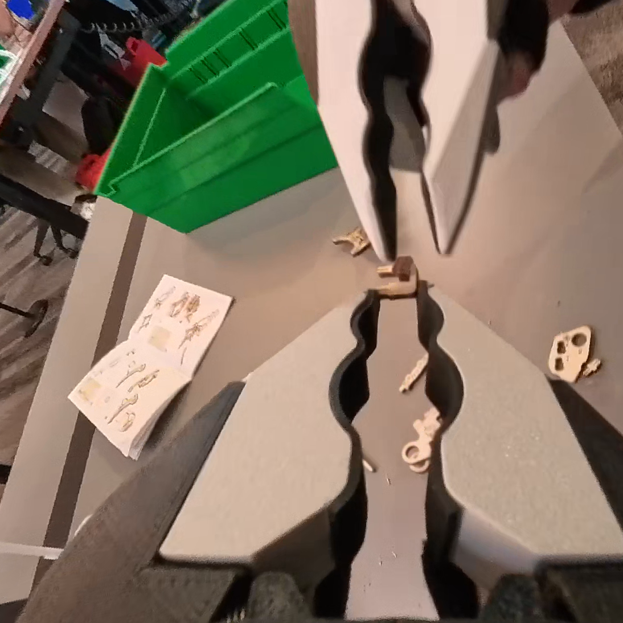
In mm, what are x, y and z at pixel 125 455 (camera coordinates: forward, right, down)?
(493, -175, 147)

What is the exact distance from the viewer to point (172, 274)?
23.69 inches

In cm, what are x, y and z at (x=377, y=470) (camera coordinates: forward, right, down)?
(28.5, 4.5, 10.3)

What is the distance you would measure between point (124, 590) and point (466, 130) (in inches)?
5.63

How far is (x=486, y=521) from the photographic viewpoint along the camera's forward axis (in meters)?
0.061

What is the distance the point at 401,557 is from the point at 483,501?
0.217 m

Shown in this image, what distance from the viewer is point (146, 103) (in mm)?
635

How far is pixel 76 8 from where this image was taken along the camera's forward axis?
10.410ft

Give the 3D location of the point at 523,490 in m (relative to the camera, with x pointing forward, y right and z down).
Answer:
(0.065, 0.033, 0.028)

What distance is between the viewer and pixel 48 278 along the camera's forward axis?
11.189 feet

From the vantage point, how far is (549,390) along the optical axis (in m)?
0.083

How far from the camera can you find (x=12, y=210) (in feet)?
16.329

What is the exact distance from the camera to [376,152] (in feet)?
0.553

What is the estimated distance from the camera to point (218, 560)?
0.211ft
